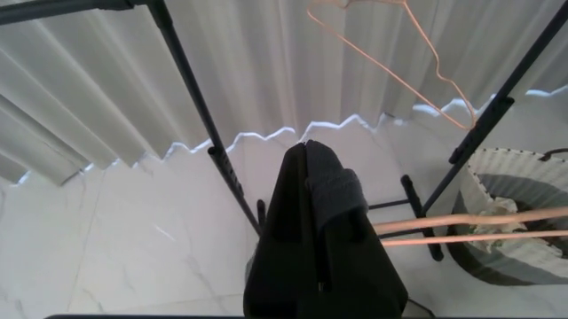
**Question:** Pixel (435, 81) to pixel (17, 216), how far?
1. 56 centimetres 2. 220 centimetres 3. 111 centimetres
**Answer:** 2

**Question:** At what distance from the camera does pixel (89, 189) appear?
1. 150 centimetres 2. 555 centimetres 3. 289 centimetres
**Answer:** 1

**Question:** Where along the depth axis is pixel (435, 81), counting from the camera?
1. 140 centimetres 2. 98 centimetres
**Answer:** 1

**Question:** In this picture, how far from the camera is pixel (512, 174)?
1. 433 centimetres 2. 102 centimetres 3. 165 centimetres 4. 267 centimetres
**Answer:** 2

